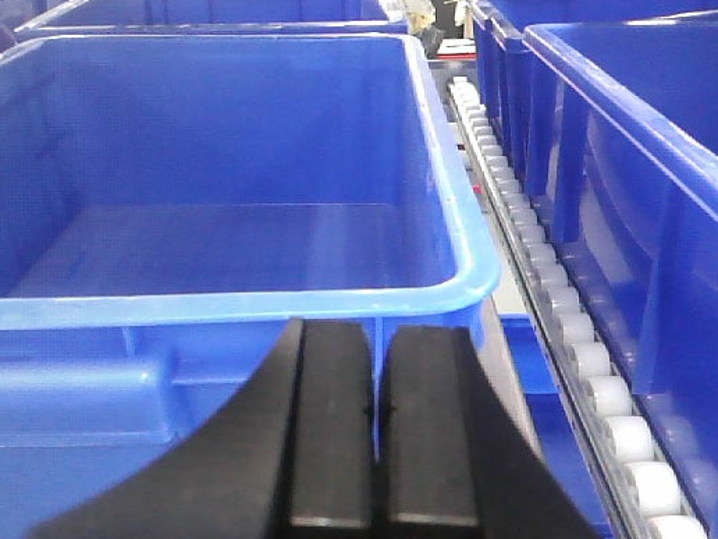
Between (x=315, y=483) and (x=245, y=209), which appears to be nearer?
(x=315, y=483)

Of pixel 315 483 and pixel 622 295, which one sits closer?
pixel 315 483

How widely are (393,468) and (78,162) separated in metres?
0.591

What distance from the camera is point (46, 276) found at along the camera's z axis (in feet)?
1.765

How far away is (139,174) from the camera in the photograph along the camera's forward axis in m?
0.624

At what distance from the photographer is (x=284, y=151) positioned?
0.617 meters

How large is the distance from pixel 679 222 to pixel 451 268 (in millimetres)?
153

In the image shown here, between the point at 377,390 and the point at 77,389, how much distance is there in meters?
0.146

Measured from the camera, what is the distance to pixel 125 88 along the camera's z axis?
0.587 m

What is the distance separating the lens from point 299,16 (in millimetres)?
1023

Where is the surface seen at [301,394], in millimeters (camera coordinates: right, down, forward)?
(-8, 17, 97)

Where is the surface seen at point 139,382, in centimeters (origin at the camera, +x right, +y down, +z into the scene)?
(-6.8, 3.5, 21.7)

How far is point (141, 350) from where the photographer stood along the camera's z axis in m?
0.219

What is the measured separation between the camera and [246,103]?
59.5 centimetres

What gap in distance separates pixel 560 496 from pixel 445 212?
0.693 ft

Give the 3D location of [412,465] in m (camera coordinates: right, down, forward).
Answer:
(0.006, 0.023, 0.083)

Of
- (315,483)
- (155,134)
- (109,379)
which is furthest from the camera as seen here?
(155,134)

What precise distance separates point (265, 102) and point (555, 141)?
0.253 m

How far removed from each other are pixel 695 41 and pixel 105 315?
1.952 feet

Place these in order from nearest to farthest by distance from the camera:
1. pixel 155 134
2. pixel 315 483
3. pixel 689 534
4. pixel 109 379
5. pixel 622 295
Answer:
1. pixel 315 483
2. pixel 109 379
3. pixel 689 534
4. pixel 622 295
5. pixel 155 134

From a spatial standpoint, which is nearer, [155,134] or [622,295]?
[622,295]

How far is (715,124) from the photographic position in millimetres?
649

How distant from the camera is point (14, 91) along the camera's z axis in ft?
1.696
